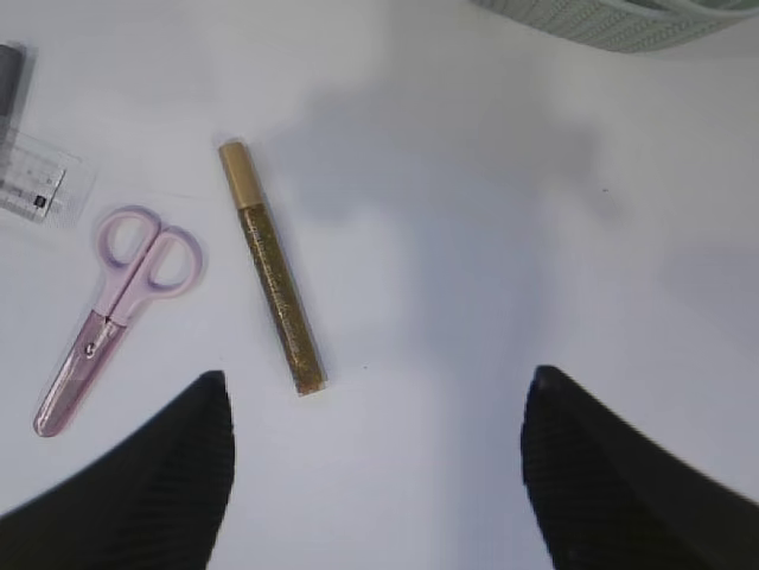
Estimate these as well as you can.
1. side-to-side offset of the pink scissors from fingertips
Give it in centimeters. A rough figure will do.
Approximately 12cm to the left.
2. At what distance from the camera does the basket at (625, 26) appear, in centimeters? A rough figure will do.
24cm.
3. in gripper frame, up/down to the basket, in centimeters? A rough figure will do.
6cm up.
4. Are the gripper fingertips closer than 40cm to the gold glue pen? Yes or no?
yes
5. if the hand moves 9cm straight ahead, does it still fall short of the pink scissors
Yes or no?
yes
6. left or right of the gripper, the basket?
Easy: right.
